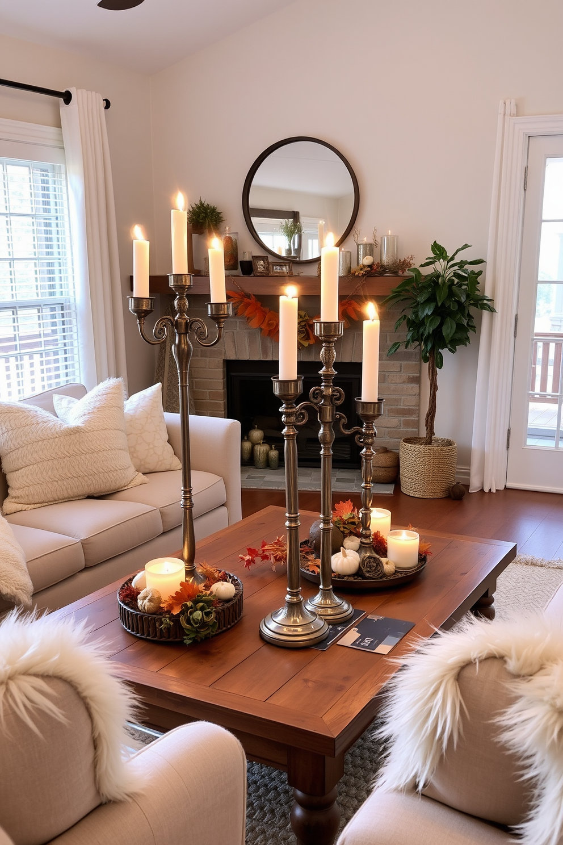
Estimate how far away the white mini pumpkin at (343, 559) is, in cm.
203.9
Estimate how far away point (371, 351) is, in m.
1.768
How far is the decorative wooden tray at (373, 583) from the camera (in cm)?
203.7
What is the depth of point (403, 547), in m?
2.104
